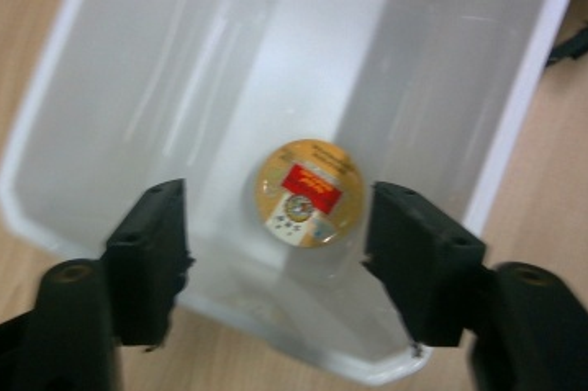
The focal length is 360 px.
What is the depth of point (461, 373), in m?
0.238
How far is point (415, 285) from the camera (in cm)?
8.2
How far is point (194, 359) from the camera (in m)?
0.259
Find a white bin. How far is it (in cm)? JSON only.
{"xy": [180, 84], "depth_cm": 27.1}
